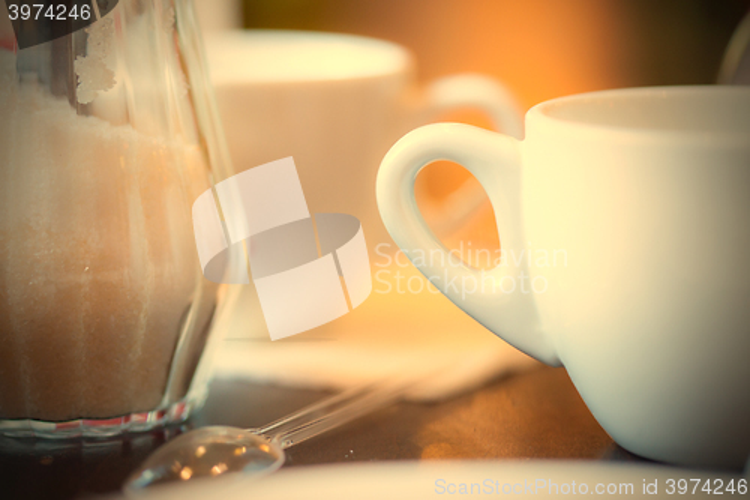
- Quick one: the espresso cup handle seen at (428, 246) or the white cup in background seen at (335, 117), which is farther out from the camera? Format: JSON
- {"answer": "white cup in background"}
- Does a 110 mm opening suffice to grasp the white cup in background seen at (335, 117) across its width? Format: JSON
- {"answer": true}
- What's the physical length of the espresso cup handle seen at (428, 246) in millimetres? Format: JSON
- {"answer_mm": 52}
